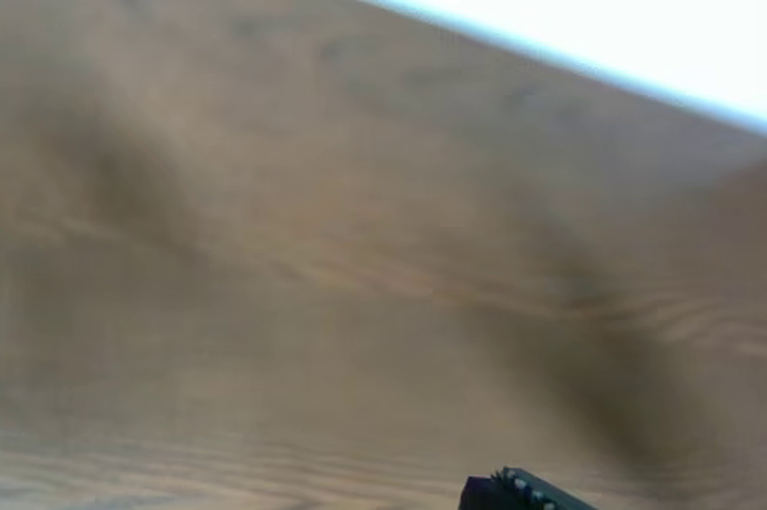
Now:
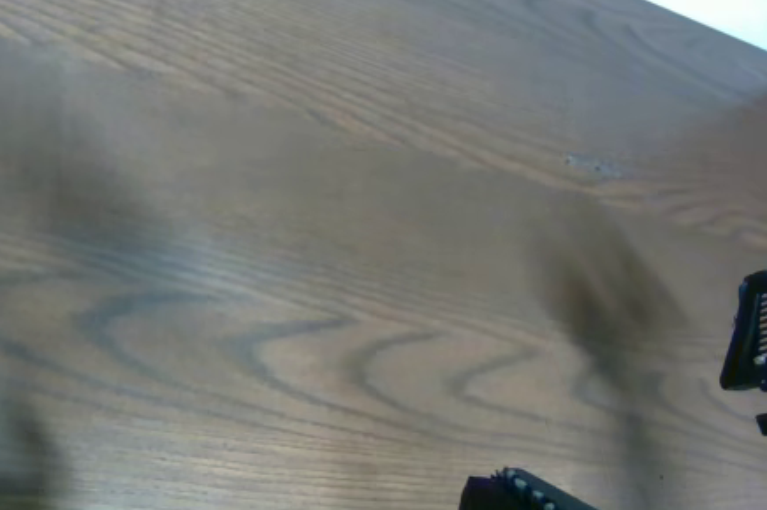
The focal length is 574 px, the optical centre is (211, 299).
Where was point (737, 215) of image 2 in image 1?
[728, 321]
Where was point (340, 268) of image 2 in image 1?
[303, 444]
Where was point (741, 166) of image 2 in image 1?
[732, 264]
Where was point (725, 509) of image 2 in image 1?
out of view
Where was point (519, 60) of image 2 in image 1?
[500, 172]
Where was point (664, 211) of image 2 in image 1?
[651, 328]
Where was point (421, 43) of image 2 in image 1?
[394, 165]
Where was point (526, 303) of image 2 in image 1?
[503, 456]
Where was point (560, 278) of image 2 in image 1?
[539, 422]
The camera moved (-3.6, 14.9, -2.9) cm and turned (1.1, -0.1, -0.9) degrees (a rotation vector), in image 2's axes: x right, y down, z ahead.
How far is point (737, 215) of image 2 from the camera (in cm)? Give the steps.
Match in image 1: (728, 321)
Lens distortion: too large to triangulate
Depth ≈ 68.3 cm
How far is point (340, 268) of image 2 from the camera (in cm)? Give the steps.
Match in image 1: (303, 444)
Lens distortion: small
Corrected for the turn = (303, 444) rotated by (-1.1, 0.1, 0.9) degrees = (302, 457)
Disparity in y = 457 - 268 = 189 px
Pixels from centre = 457 - 299 = 158 px
Depth = (focal length * move down - pixels from centre * move ahead) / disparity = (574 * 14.9 - 158 * (-2.9)) / 189 = (8552.6 - (-458.2)) / 189 = 9010.8 / 189 = 47.7 cm
